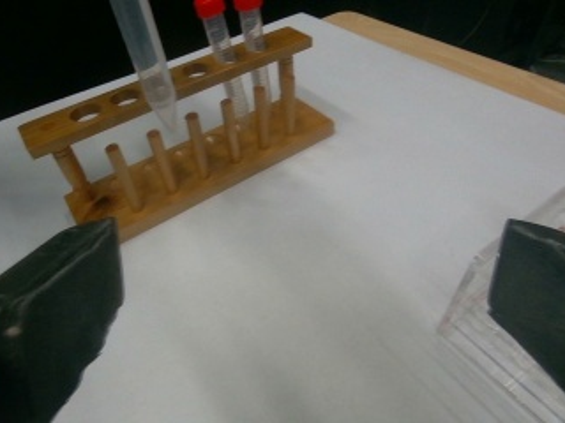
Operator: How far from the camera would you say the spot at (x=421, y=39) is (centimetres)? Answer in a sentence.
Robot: In this image, the depth of the spot at (x=421, y=39) is roughly 55.5 centimetres.
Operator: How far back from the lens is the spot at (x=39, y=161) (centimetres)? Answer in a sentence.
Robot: The z-distance from the camera to the spot at (x=39, y=161) is 37.1 centimetres.
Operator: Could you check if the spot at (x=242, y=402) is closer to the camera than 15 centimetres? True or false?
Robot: false
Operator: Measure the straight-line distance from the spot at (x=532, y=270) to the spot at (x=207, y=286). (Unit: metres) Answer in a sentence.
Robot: As the crow flies, the spot at (x=532, y=270) to the spot at (x=207, y=286) is 0.214 metres.
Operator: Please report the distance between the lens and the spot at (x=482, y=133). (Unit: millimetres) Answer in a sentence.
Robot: The spot at (x=482, y=133) sits 364 millimetres from the camera.
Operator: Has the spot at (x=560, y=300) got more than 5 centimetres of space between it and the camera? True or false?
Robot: true
